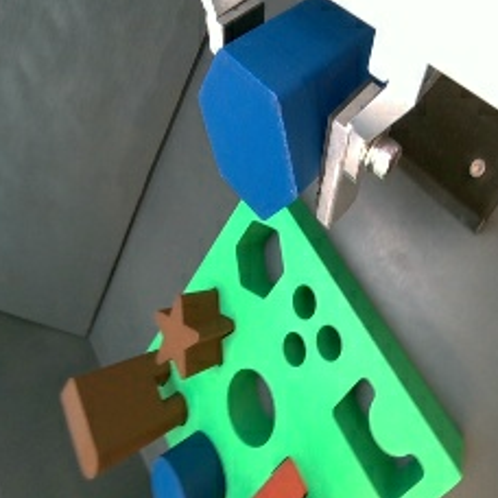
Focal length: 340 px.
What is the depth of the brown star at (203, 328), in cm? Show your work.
Real span: about 5.8 cm
Endpoints: (163, 345), (225, 319)
Apparent span = sqrt((225 - 163)^2 + (345 - 319)^2) = 67 px
Depth = focal length * real span / apparent span = 340 * 5.8 / 67 = 29.4 cm
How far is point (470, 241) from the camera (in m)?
0.267
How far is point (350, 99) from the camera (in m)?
0.113
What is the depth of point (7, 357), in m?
0.460
